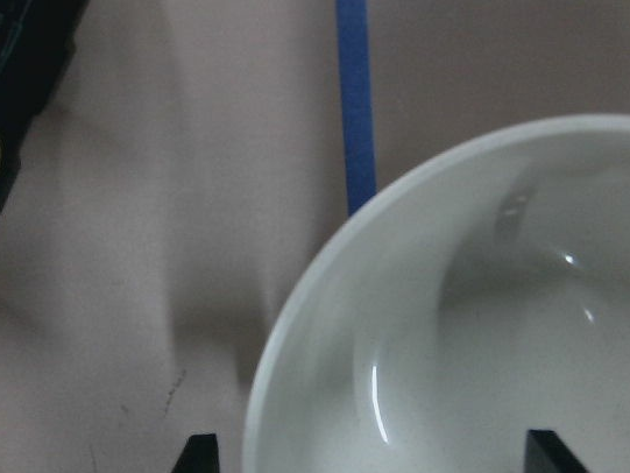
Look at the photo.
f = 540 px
### From where this photo was taken, how far away is the point at (373, 230), in cm?
approximately 12.1 cm

### From the camera, how far is the point at (266, 113), in cm?
approximately 17.8 cm

### How far does the point at (409, 414) lie from the point of view of this shot, in cm?
approximately 18.5 cm

### The point at (141, 390) is how far from the camera, in cm?
approximately 18.7 cm

### is the point at (539, 30) closer than 40 cm to the camera
(yes/no)
yes

### camera to the point at (155, 389) distance pls
Use cm.
approximately 18.7 cm

### How much distance separates the camera from the point at (532, 376), in cm?
approximately 18.4 cm

